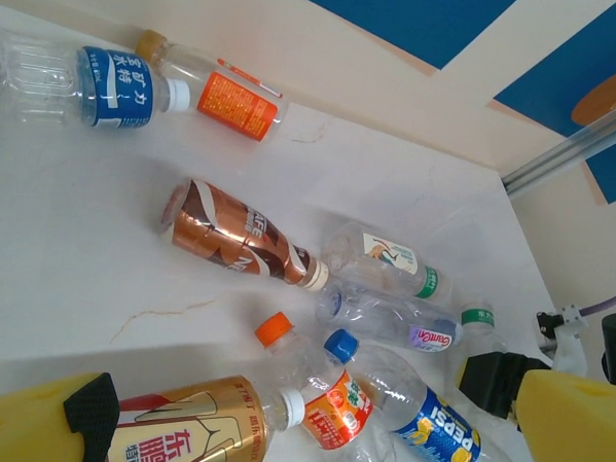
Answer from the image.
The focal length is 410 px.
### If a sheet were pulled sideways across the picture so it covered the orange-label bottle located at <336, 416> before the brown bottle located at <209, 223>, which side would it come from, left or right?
right

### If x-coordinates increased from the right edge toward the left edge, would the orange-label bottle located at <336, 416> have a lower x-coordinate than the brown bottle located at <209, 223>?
yes

